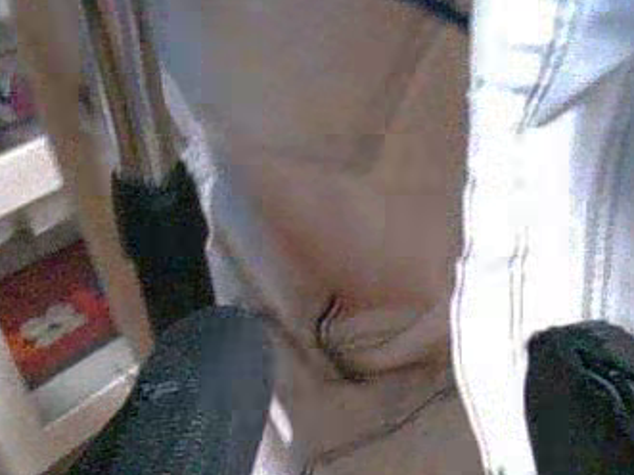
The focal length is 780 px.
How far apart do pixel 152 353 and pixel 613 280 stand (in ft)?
0.566

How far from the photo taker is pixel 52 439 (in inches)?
36.85

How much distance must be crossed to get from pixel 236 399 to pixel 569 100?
14.7cm

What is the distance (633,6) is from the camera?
194 mm

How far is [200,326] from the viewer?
9.2 cm

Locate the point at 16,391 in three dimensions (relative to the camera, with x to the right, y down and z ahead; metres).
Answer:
(-0.340, 0.175, 0.876)

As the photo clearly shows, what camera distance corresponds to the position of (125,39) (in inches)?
8.85

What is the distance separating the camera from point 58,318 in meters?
1.038

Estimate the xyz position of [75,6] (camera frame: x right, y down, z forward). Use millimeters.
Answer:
(-69, -65, 227)

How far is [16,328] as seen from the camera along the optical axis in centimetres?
101.5

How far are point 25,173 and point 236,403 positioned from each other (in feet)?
2.576

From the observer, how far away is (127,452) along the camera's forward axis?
69 mm

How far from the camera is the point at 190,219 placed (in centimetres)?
26.2

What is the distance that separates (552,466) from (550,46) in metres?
0.127

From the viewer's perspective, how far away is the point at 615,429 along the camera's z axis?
0.237 ft

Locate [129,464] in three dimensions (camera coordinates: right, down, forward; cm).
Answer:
(-1.6, 2.0, 6.7)
